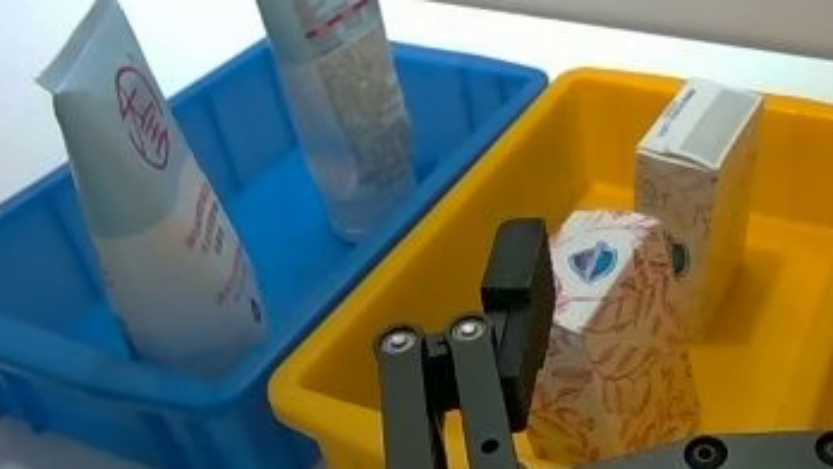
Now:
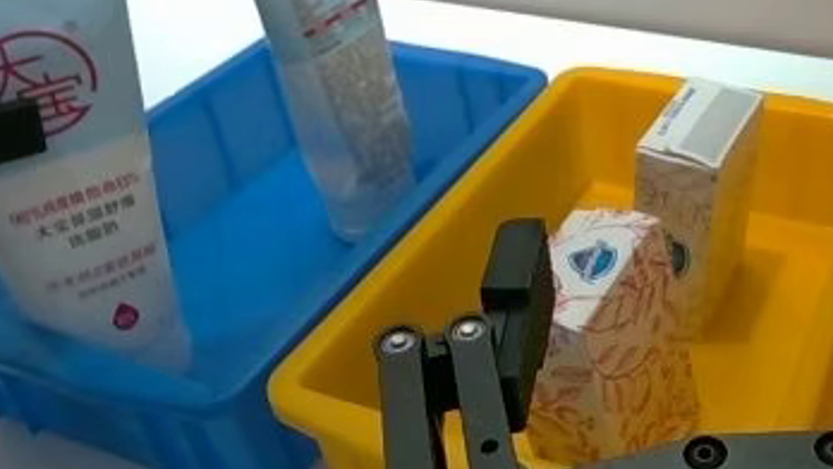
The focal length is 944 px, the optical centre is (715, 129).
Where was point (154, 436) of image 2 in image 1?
[156, 436]
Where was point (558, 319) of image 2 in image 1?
[559, 320]
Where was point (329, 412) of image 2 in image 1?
[329, 412]
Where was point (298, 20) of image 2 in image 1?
[299, 21]
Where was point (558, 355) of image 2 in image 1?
[559, 356]
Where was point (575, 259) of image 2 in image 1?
[576, 260]
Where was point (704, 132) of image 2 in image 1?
[705, 134]
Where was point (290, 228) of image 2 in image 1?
[292, 229]
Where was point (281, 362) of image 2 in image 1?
[282, 362]
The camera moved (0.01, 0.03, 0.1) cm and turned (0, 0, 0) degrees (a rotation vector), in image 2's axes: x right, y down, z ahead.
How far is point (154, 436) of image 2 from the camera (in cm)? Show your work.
Same point in image 1: (156, 436)
Lens distortion: small
With the camera's turn undone = (156, 436) rotated by (0, 0, 0) degrees = (156, 436)
Shift in x = 156 - 154 = 2 px, too small to triangulate
Depth ≈ 34.0 cm
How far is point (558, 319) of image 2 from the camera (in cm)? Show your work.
Same point in image 1: (559, 320)
Lens distortion: small
With the camera's turn undone = (559, 320) rotated by (0, 0, 0) degrees = (559, 320)
Shift in x = 559 - 558 = 1 px, too small to triangulate
Depth ≈ 28.9 cm
